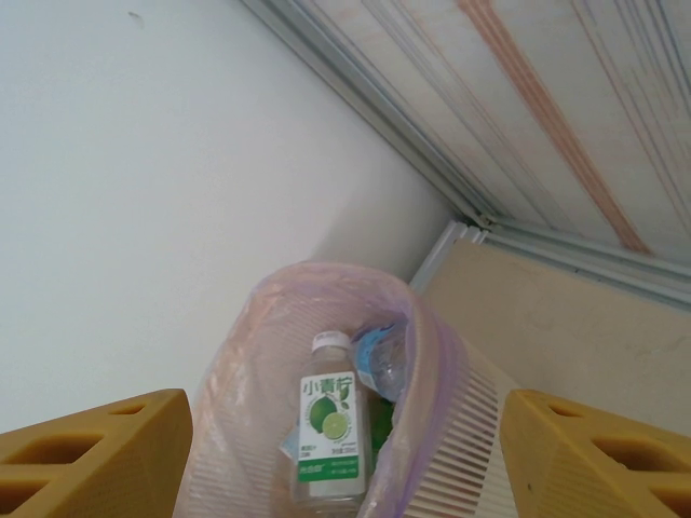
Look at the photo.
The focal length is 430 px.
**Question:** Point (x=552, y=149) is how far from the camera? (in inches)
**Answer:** roughly 17.2 inches

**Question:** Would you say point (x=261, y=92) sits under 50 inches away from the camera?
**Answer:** yes

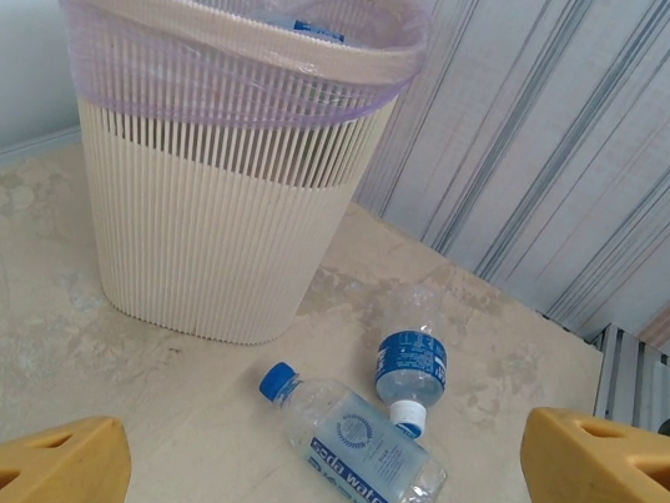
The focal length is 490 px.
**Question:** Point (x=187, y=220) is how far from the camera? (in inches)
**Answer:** roughly 14.1 inches

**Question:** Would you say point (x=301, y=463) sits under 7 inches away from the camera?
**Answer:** no

